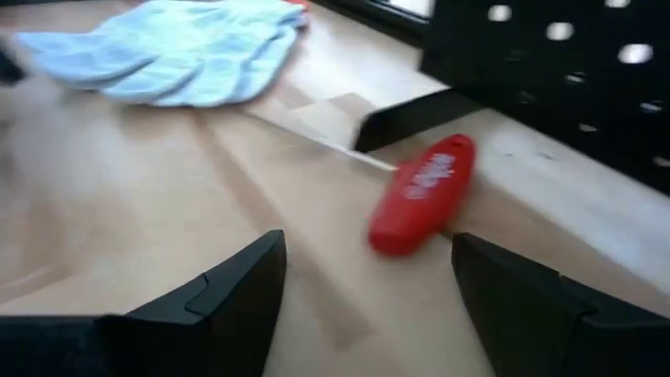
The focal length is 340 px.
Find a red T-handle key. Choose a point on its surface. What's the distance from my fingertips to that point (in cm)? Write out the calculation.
Where the fingertips would meet: pixel (371, 247), depth ≈ 10.9 cm
Red T-handle key: pixel (415, 209), depth ≈ 12.5 cm
Forward = object depth - fingertip depth = 12.5 - 10.9 = 1.6 cm
Right of the fingertips ≈ 1.7 cm
Down from the fingertips ≈ -1.1 cm
Distance = √(forward² + right² + down²) = √(1.6² + 1.7² + (-1.1)²) = 2.6 cm
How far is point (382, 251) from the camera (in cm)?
12.3
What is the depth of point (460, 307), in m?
0.115
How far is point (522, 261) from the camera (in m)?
0.082
